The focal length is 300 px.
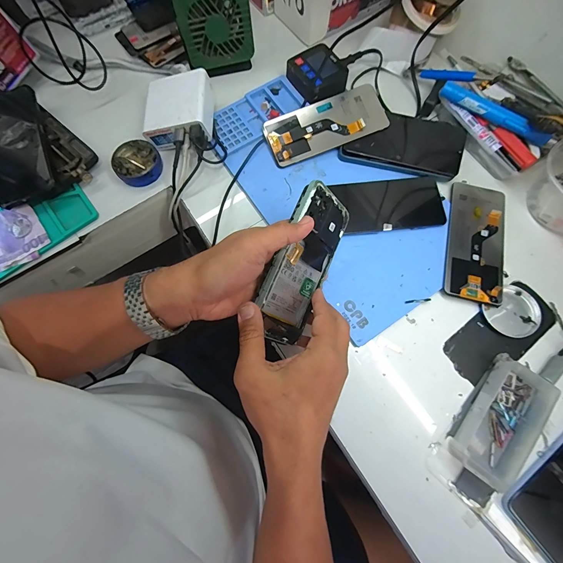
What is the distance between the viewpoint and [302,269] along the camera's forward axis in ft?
1.038

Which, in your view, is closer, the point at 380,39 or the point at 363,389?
the point at 363,389

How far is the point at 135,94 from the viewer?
1.486ft

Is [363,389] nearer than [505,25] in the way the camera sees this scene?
Yes

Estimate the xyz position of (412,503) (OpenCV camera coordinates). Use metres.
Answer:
(0.141, 0.239, 0.322)

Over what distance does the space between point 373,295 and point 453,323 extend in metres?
0.105

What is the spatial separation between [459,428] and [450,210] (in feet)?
0.881

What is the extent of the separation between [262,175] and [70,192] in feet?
0.838

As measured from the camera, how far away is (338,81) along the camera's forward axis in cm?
43.3

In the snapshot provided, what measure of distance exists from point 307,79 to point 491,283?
1.208ft

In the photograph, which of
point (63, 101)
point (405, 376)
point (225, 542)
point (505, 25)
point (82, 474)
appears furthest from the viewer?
point (63, 101)

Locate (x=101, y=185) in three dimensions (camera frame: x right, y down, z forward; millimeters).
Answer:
(-247, -131, 411)

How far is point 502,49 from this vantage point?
421mm

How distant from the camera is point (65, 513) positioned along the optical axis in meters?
0.181

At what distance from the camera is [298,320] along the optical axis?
1.088 feet

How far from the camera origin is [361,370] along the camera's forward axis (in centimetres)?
35.7

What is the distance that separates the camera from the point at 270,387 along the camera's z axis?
0.233 metres

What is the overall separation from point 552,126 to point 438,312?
0.865 feet

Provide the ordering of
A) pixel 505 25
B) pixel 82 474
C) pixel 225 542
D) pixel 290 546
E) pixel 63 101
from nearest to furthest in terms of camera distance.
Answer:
pixel 82 474 → pixel 290 546 → pixel 225 542 → pixel 505 25 → pixel 63 101

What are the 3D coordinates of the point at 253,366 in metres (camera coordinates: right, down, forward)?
(-0.022, 0.068, 0.240)

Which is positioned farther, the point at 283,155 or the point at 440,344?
the point at 283,155

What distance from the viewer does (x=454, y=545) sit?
31.4 cm

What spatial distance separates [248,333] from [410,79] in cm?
46.7
